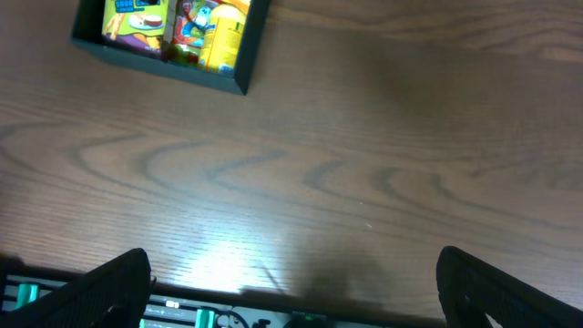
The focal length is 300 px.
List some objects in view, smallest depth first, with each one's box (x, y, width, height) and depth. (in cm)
1. yellow food box: [102, 0, 67, 56], 35.8 cm
2. yellow bottle: [199, 5, 47, 72], 36.0 cm
3. black tray: [71, 0, 199, 95], 36.8 cm

